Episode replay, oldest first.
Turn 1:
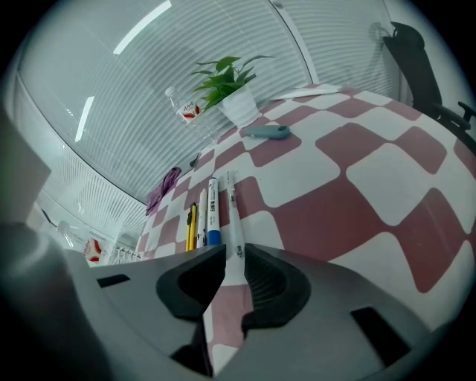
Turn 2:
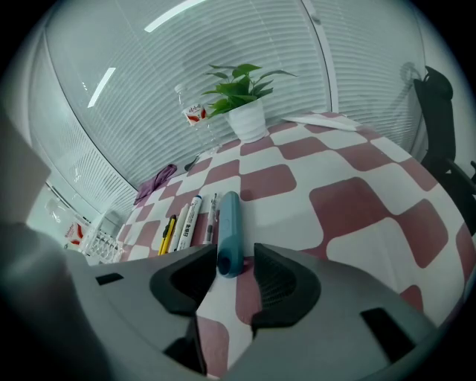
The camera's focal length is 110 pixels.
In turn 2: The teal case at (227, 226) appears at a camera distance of 117 mm.
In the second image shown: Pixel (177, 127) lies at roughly 380 mm from the camera.
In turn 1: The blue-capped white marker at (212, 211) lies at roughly 150 mm from the camera.
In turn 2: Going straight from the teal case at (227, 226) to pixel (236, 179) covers 108 mm.
